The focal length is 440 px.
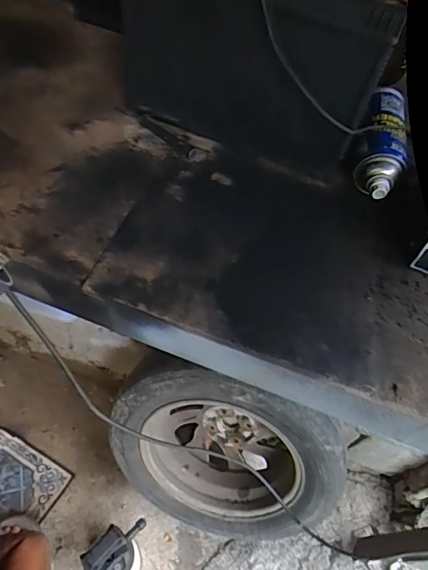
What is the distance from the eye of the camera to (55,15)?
0.740m

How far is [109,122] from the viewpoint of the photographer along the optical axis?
0.594 meters

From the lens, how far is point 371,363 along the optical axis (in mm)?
431

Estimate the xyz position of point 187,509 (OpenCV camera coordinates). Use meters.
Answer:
(-0.067, 0.570, 1.115)

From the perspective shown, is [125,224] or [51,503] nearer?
[125,224]

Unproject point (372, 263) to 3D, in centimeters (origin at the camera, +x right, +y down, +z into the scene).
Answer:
(18.3, -2.5, 50.9)

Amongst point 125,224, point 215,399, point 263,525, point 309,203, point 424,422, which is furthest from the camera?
point 263,525

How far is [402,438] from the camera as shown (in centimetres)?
46.1

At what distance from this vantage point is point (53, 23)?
2.354 feet

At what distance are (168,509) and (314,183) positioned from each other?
36.68 inches

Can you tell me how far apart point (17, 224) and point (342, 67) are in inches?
14.99

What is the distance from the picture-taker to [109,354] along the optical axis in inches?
48.26

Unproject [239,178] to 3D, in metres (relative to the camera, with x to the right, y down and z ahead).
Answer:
(0.032, -0.136, 0.562)

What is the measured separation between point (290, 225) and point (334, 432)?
1.890 ft

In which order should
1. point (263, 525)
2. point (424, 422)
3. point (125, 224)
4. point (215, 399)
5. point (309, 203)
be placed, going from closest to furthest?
point (424, 422) → point (125, 224) → point (309, 203) → point (215, 399) → point (263, 525)

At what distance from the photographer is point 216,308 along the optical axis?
0.446 m

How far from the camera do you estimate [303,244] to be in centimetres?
50.7

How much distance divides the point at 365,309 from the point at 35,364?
1.185m

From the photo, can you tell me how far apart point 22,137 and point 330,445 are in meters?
0.784

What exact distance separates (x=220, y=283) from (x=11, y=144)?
32.4 cm

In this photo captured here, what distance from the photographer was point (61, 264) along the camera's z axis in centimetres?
44.7

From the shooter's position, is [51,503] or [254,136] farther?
[51,503]
